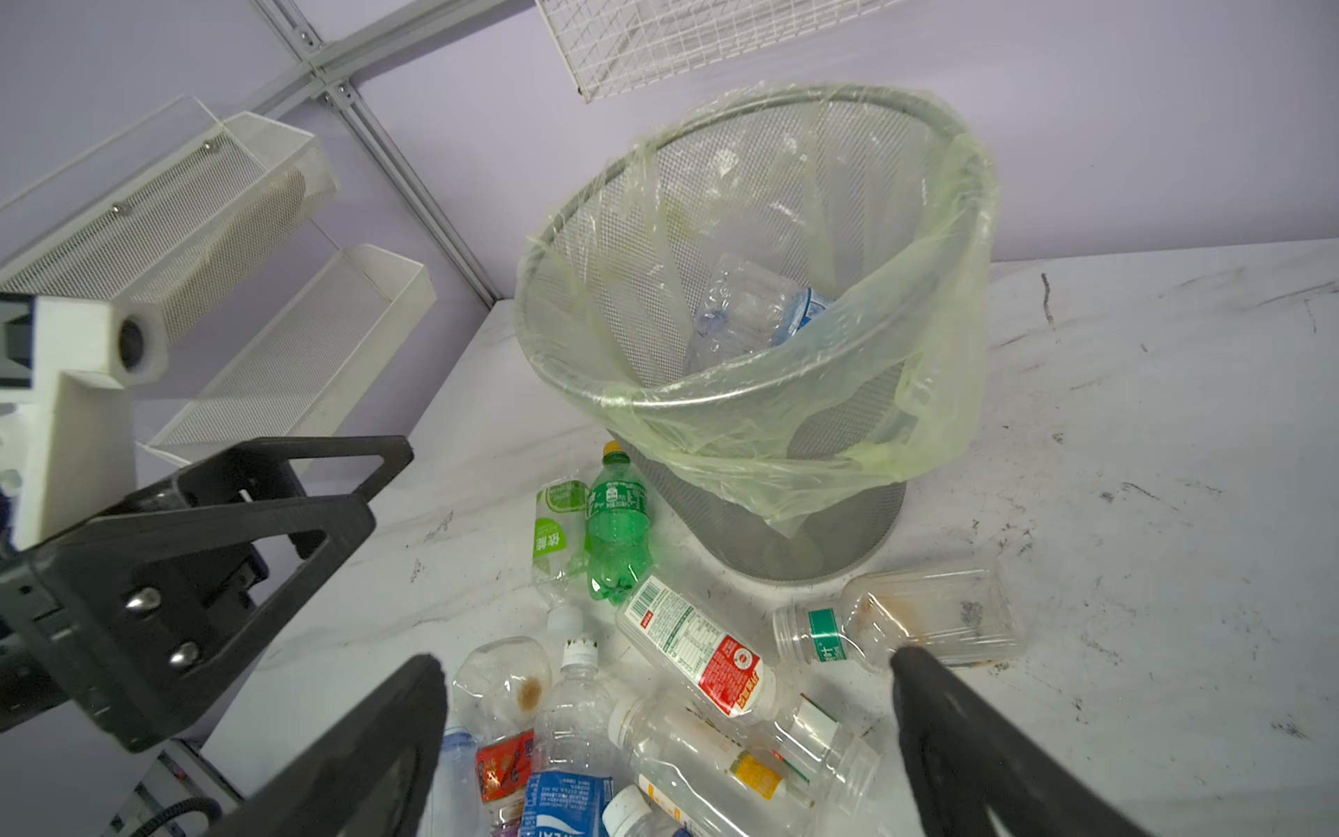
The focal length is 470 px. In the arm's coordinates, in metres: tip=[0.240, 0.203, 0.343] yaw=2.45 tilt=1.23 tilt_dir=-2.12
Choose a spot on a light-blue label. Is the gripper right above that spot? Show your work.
Light-blue label: at (565, 797)
Going straight down, the gripper lands at: (830, 795)
Gap right in the picture ≈ -0.177 m
Gap up in the picture ≈ 0.003 m
Picture right, in the arm's axes = (cos(yaw), sin(yaw)) = (cos(2.45), sin(2.45)) = (-0.770, 0.638)
Picture up, in the arm's axes = (-sin(yaw), cos(yaw)) = (-0.638, -0.770)
Move = gap right × picture right + gap up × picture up = -0.177 × (-0.770, 0.638) + 0.003 × (-0.638, -0.770) = (0.134, -0.115) m
New position = tip + move = (0.240, 0.203) + (0.134, -0.115) = (0.374, 0.088) m
Length of the move = √(0.134² + (-0.115)²) = 0.177 m
Lined up (within 0.02 m)? 0.177 ≥ 0.02, so no
